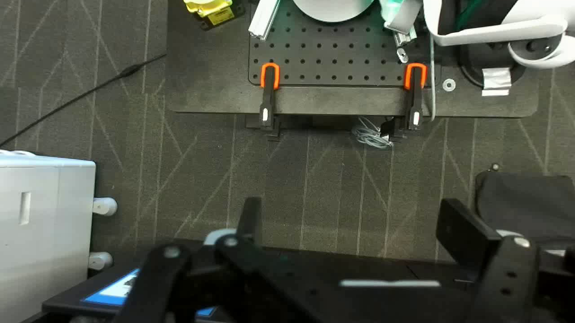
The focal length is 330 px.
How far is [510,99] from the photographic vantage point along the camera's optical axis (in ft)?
1.676

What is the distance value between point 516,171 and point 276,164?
926 mm

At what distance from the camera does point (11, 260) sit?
3.300 feet

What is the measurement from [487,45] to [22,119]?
1.751 m

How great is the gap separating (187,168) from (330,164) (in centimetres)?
59.0

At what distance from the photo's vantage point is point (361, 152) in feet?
4.305

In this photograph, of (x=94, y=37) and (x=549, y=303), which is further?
(x=94, y=37)

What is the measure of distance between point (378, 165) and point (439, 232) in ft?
3.873

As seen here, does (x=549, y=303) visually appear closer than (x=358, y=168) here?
Yes

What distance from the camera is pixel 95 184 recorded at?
1.406 m

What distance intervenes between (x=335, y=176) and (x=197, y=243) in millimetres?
614

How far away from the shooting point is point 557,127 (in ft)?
4.122

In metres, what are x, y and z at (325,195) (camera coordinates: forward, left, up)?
(1.320, -0.144, -0.129)

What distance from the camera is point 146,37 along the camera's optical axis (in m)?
1.392

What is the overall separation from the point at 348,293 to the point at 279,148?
1.257 meters

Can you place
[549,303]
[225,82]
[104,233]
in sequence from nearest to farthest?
[549,303]
[225,82]
[104,233]

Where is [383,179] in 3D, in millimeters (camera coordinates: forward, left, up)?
(1304, -373, -65)

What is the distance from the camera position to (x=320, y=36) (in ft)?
1.758

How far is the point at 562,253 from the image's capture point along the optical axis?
1000mm

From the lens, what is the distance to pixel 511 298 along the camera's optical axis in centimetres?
8.3

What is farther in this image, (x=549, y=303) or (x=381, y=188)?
(x=381, y=188)

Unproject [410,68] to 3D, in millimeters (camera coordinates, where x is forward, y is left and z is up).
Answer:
(511, -188, 147)

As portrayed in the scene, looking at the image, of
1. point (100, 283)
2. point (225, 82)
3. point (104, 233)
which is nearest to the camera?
point (225, 82)
